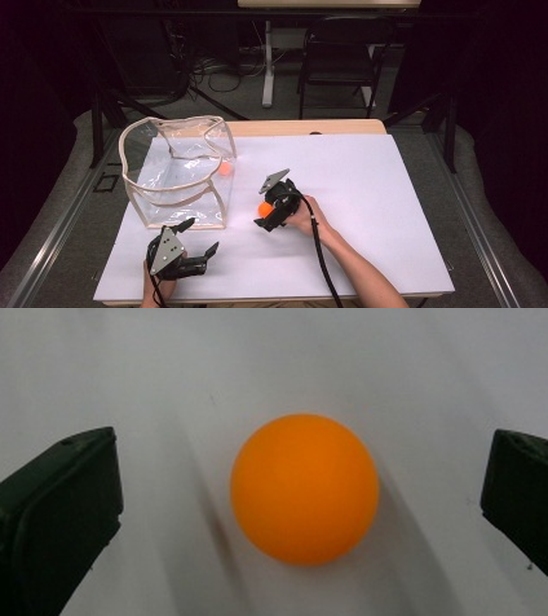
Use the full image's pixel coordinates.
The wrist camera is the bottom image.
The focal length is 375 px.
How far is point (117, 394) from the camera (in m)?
0.133
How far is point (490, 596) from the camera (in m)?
0.109
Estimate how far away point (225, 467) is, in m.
0.123
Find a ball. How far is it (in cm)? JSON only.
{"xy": [304, 489], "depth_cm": 8.5}
